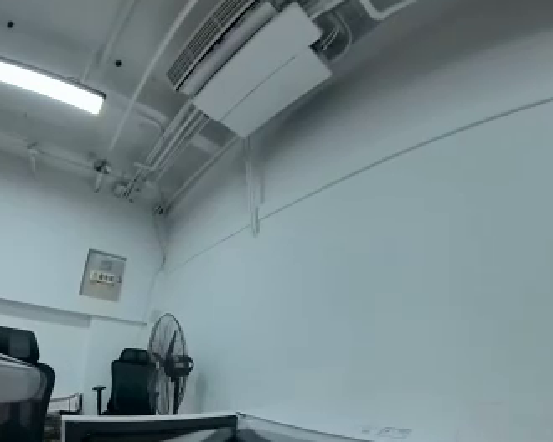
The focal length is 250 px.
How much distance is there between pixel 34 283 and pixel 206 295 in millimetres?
1802

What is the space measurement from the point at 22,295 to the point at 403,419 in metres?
3.094

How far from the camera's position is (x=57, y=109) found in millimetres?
1945

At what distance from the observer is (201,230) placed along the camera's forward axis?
7.958 ft

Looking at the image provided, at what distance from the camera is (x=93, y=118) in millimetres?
2110

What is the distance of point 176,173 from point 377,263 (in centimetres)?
242.9

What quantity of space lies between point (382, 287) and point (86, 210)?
2953 mm

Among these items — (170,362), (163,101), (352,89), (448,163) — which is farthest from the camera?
(163,101)

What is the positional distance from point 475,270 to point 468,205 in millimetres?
276

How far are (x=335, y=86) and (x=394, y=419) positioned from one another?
2.070 metres

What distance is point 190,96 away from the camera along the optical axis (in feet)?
5.939

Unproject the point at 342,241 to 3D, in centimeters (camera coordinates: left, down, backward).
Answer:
(-34.2, 9.9, -131.6)

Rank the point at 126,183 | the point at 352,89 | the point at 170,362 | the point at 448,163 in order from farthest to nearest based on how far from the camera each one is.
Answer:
1. the point at 126,183
2. the point at 352,89
3. the point at 170,362
4. the point at 448,163

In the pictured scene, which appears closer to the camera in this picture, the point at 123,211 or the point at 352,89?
the point at 352,89

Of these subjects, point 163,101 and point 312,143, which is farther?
point 163,101

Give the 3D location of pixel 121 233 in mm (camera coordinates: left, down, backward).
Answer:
(1769, 60, -2636)

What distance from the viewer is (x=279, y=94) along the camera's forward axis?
5.830 feet

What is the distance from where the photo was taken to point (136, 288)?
8.248ft

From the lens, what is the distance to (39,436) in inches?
20.04

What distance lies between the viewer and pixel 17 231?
1836mm

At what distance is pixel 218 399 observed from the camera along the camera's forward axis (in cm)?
139.1

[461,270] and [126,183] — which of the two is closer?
[461,270]

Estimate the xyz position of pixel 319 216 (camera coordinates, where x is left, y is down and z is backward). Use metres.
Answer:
(-0.245, -0.028, -1.495)
